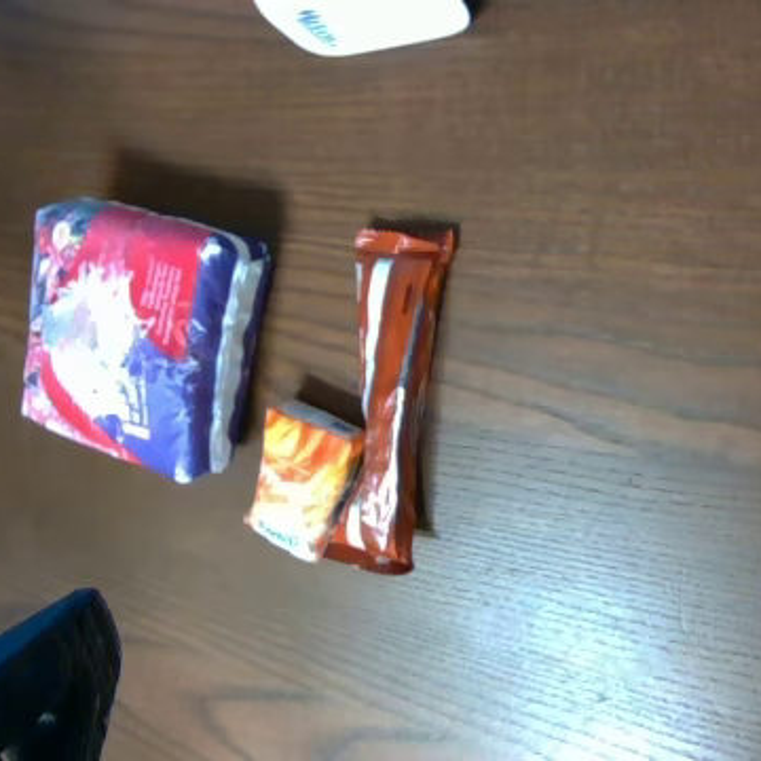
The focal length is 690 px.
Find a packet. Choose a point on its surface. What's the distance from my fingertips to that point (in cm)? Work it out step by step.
Where the fingertips would meet: at (438, 629), depth ≈ 9.5 cm
Packet: at (400, 261), depth ≈ 33.4 cm
Ahead = object depth − fingertip depth = 33.4 − 9.5 = 23.9 cm
Right of the fingertips ≈ -1.9 cm
Down from the fingertips ≈ -9.1 cm
Straight-line distance = √(ahead² + right² + down²) = √(23.9² + (-1.9)² + (-9.1)²) = 25.6 cm
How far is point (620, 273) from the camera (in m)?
0.312
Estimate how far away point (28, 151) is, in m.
0.442
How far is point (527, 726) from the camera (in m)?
0.366
